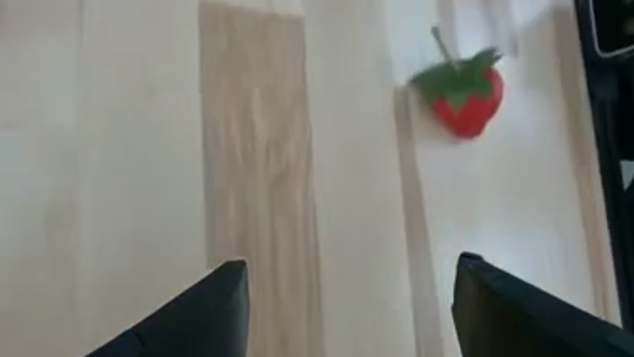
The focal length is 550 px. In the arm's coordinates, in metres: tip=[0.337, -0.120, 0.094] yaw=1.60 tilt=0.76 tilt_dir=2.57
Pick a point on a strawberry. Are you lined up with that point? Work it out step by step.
Strawberry: at (464, 95)
Spot straight below the gripper: (199, 304)
Offset right in the picture ≈ 0.104 m
Offset up in the picture ≈ 0.088 m
Picture right, in the arm's axes = (cos(yaw), sin(yaw)) = (cos(1.60), sin(1.60)) = (-0.029, 1.000)
Picture up, in the arm's axes = (-sin(yaw), cos(yaw)) = (-1.000, -0.029)
Move = offset right × picture right + offset up × picture up = 0.104 × (-0.029, 1.000) + 0.088 × (-1.000, -0.029) = (-0.091, 0.101) m
Goal = tip + move = (0.337, -0.120) + (-0.091, 0.101) = (0.246, -0.019) m
Length of the move = √((-0.091)² + 0.101²) = 0.136 m
Lined up (within 0.02 m)? 0.136 ≥ 0.02, so no
